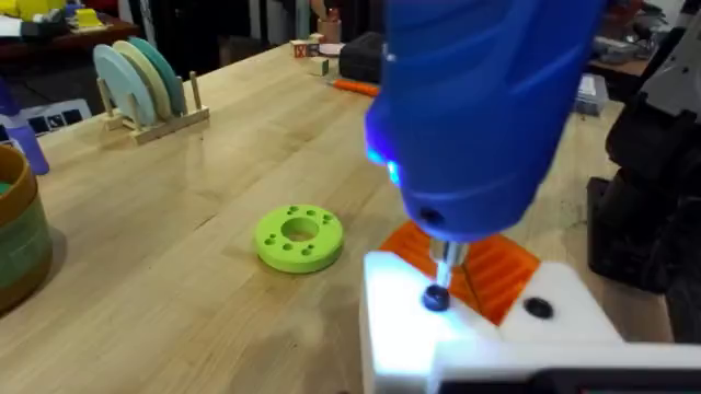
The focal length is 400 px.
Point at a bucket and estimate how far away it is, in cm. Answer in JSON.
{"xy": [20, 223], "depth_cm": 31.0}
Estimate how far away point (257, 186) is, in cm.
49.4
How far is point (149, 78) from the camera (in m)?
0.532
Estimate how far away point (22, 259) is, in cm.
31.8
